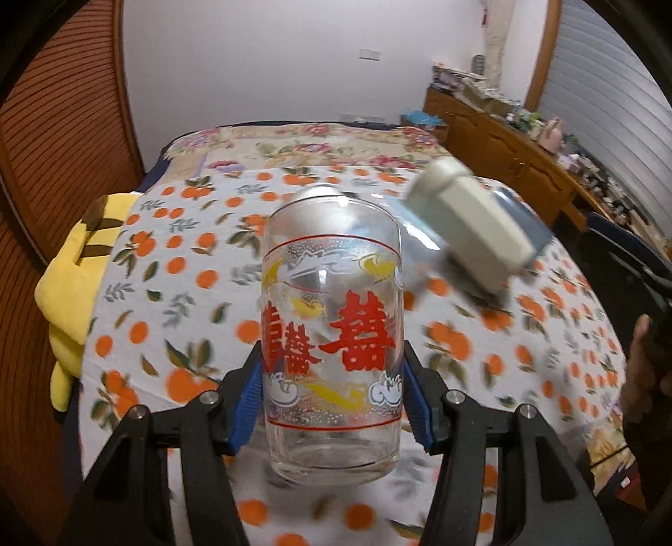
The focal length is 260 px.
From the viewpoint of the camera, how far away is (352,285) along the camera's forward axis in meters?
0.084

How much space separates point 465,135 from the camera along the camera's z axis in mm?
1521

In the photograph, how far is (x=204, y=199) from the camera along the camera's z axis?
28.3 centimetres

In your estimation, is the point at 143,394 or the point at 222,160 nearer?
the point at 143,394

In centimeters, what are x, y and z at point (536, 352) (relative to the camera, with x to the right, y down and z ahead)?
(20.9, 8.2, 20.2)

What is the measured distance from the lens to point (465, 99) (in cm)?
143.1

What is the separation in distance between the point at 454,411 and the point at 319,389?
4.3cm

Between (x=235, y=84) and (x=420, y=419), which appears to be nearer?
(x=420, y=419)

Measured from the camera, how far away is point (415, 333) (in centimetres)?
20.5

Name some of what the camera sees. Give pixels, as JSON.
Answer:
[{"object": "yellow plush", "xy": [79, 269]}]

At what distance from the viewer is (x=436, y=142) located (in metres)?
1.211

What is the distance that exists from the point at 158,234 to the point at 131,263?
4.5cm

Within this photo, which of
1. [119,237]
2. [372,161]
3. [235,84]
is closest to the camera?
[119,237]

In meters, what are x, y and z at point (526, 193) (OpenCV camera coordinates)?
(1.108, -0.473, 1.168)

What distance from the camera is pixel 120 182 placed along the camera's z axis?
69.9cm

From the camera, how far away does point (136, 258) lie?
0.693ft

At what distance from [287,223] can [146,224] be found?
256 mm

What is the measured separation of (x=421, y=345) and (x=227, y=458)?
0.550 ft
